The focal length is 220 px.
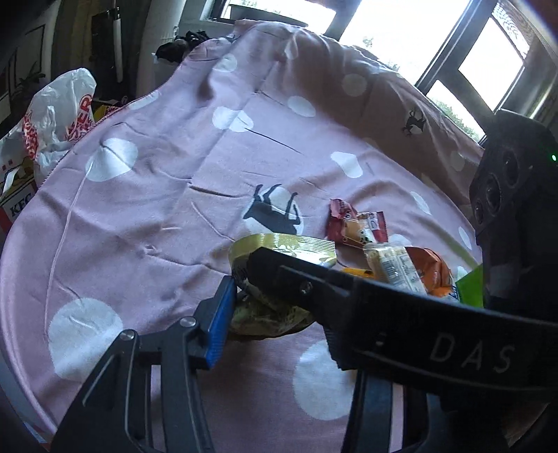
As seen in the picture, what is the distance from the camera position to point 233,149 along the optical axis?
24.2 centimetres

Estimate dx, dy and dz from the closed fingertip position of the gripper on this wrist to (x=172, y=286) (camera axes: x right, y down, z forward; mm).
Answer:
(-74, 6, 1)

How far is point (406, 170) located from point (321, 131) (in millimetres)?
253

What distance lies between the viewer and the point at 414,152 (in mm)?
472

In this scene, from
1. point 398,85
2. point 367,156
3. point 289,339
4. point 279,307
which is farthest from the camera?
point 398,85

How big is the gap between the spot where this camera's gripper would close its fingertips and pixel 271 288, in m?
0.044

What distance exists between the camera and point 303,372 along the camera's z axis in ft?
0.429

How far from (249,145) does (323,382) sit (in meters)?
0.267

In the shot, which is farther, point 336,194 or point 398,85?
point 398,85

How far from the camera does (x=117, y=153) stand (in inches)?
6.73

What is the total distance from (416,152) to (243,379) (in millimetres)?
615

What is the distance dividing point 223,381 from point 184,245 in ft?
0.337

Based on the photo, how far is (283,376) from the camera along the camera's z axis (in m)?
0.125

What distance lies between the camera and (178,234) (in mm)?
155

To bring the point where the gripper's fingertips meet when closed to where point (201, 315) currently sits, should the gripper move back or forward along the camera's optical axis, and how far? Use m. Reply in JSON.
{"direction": "back", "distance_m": 0.049}

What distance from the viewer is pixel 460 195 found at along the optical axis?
1.552 feet

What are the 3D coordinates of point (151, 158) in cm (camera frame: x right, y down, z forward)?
(-13.4, -7.3, 18.6)

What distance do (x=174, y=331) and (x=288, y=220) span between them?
0.530ft

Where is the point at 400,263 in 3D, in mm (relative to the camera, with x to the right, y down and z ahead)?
(114, 33, 177)

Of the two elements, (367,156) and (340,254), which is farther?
(367,156)

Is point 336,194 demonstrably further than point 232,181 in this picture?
Yes

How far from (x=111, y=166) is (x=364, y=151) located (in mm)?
426

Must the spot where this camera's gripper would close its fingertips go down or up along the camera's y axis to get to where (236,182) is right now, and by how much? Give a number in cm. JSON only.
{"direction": "up", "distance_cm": 8.2}

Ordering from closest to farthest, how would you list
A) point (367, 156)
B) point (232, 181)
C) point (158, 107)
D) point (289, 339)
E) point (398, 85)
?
point (289, 339) → point (232, 181) → point (158, 107) → point (367, 156) → point (398, 85)

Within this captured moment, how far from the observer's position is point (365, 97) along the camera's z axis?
1.432 feet

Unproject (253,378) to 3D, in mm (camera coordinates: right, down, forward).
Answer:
(-18, 101, 117)

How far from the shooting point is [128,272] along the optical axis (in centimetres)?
12.2
